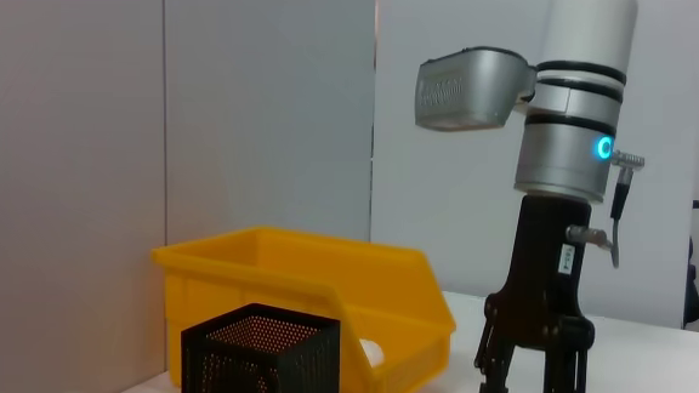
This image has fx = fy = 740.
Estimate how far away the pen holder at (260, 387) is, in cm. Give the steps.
Actual size ≈ 9.7 cm
Edge pixels: (181, 387), (339, 387)
Size in pixels = 339 - 181 = 158 px
Distance = focal length × actual size / size in pixels = 740 × 9.7 / 158 = 45.4 cm
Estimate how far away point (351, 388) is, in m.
0.523
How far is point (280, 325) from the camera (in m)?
0.496
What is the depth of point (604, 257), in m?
0.900
